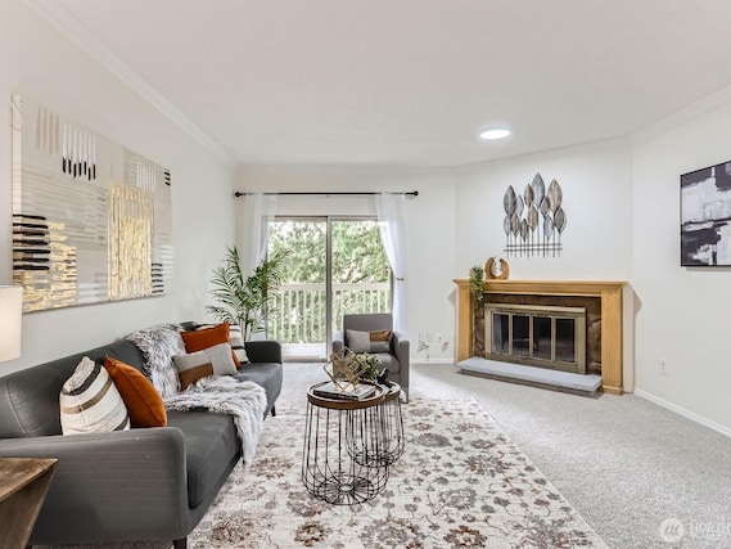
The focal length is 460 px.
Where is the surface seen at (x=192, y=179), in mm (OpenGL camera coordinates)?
(-1549, 849, -4120)

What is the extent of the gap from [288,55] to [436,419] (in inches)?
110

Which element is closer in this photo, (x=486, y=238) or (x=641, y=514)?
(x=641, y=514)

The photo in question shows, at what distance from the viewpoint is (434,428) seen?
3423 mm

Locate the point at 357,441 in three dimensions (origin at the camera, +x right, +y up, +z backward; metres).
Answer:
(-0.05, -1.16, -3.20)

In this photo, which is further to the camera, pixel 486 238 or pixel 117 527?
pixel 486 238

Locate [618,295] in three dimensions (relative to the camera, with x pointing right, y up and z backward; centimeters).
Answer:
(241, -20, -437)

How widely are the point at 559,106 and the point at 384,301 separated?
3.10 meters

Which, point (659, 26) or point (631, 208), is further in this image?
point (631, 208)

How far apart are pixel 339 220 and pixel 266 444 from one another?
10.6 ft

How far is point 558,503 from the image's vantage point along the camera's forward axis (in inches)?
91.3

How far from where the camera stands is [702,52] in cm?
265

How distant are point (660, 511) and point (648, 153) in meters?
3.13

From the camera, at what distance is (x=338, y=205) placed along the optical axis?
225 inches

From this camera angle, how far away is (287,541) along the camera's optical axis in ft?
6.64

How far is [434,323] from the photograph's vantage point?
5695mm

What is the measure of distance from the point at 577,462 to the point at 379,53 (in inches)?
107

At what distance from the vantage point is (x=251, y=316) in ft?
17.8

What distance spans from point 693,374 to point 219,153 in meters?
4.74

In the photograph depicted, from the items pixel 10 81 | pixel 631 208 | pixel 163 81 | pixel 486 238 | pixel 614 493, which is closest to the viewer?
pixel 10 81

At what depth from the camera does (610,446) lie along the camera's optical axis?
3.05 meters

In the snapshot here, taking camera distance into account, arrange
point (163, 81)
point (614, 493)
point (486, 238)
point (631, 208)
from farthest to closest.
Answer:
point (486, 238)
point (631, 208)
point (163, 81)
point (614, 493)

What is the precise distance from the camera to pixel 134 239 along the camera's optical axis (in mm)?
3036
